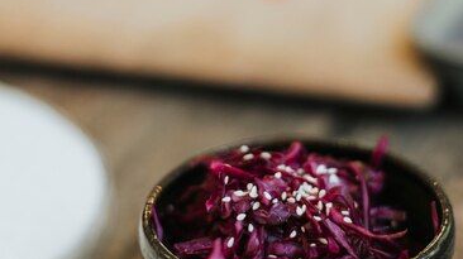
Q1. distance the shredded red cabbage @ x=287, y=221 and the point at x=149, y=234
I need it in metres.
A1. It comes to 0.054 m.

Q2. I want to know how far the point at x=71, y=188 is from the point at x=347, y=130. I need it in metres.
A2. Around 0.191 m.

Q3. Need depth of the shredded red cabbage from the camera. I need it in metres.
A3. I'd say 0.572 m.

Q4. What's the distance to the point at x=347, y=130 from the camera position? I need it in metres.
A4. Depth: 0.842 m.

